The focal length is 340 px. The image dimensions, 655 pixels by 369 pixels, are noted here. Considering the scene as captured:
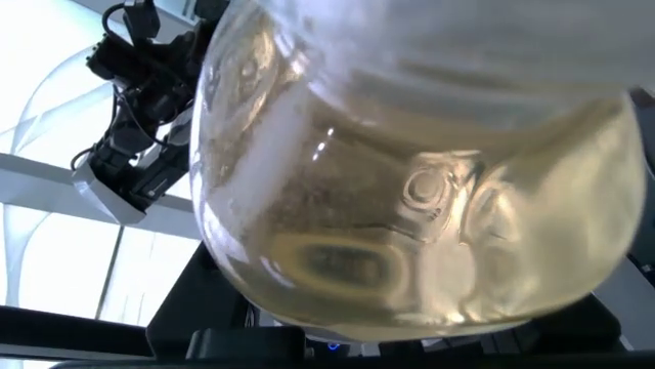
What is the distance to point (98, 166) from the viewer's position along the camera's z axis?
49.9 cm

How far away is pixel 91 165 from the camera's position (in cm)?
49.9

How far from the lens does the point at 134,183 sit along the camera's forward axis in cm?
51.6

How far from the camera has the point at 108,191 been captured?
1.674 ft

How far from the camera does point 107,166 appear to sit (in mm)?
498
